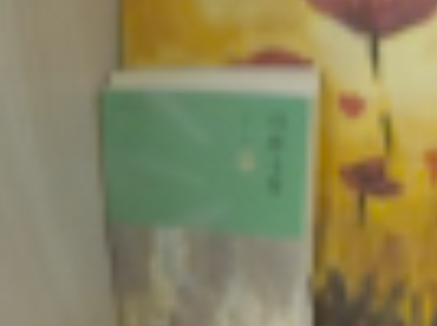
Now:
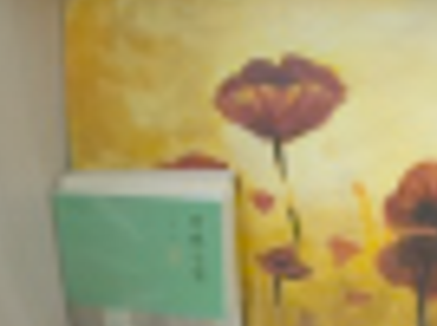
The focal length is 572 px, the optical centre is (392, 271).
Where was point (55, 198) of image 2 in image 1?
[104, 98]
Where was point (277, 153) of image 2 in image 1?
[373, 50]
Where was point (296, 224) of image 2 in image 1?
[389, 134]
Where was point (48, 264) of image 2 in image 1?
[90, 173]
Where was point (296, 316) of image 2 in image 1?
[379, 241]
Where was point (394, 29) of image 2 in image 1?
out of view
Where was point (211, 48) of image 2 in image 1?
out of view
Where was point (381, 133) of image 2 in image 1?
out of view
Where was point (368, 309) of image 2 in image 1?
out of view
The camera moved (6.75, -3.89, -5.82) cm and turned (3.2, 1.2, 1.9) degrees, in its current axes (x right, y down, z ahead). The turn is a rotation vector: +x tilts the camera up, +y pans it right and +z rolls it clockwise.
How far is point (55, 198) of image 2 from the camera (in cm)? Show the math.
Same point in image 1: (104, 98)
Lens distortion: too large to triangulate
Estimated depth ≈ 44.2 cm
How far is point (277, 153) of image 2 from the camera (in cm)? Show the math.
Same point in image 1: (373, 50)
Lens distortion: too large to triangulate
Estimated depth ≈ 46.0 cm
